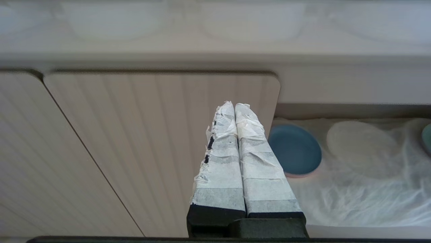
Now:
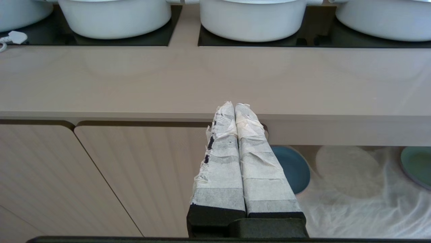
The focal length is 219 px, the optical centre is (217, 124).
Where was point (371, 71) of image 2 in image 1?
[403, 19]
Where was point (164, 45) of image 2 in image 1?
out of view
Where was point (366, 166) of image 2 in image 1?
[383, 145]
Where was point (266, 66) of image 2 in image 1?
[277, 15]
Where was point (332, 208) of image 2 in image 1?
[347, 190]
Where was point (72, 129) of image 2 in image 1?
[42, 80]
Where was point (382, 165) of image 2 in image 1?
[400, 144]
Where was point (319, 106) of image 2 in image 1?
[346, 49]
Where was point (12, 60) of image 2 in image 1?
out of view
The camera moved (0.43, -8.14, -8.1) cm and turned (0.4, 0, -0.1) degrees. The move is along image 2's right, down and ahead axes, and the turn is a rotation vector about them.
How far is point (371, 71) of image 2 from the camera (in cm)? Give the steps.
Same point in image 1: (403, 19)
Lens distortion: small
Corrected for the turn = (403, 19) rotated by (-0.4, 0, 0.1) degrees = (403, 21)
Disparity in y = 21 - 71 = -50 px
Pixels from centre = 21 - 124 = -103 px
Depth = (focal length * move down - pixels from centre * move ahead) / disparity = (219 * (-8.14) - (-103) * (-8.1)) / (-50) = (-1782.66 - 834.3) / (-50) = -2616.96 / (-50) = 52.3 cm
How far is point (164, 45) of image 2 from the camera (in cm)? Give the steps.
Same point in image 1: out of view, so can't triangulate
Depth ~ 60.7 cm
